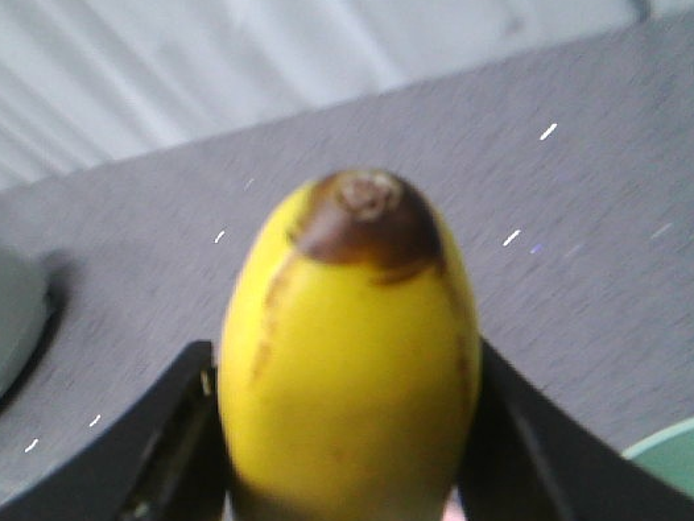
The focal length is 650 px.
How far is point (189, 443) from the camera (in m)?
0.083
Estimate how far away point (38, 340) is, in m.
0.758
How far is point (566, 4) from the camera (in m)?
0.524
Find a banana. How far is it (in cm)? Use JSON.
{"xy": [347, 362], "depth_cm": 7.7}
